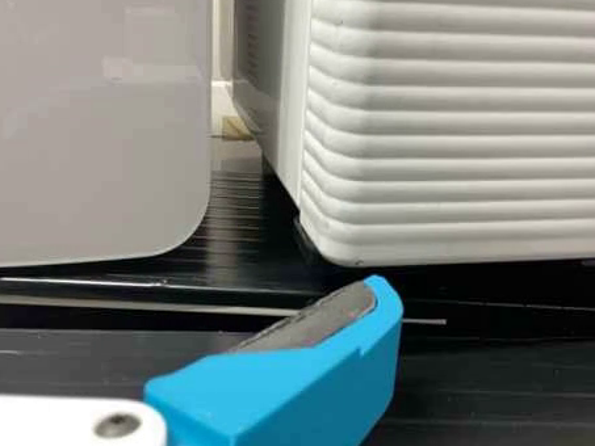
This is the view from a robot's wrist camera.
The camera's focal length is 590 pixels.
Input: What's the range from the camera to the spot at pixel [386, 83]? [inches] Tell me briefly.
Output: 8.4 inches from the camera.
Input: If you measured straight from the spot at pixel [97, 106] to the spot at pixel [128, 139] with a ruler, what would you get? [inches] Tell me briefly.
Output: Approximately 0.7 inches.
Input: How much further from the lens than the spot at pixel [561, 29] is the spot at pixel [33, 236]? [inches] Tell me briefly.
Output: About 2.4 inches.
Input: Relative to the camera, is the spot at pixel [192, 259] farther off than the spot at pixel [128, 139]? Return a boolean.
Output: true
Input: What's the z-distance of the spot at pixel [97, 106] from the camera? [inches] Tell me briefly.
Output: Roughly 9.9 inches.
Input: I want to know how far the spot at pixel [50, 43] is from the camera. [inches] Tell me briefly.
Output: Roughly 9.4 inches from the viewpoint.
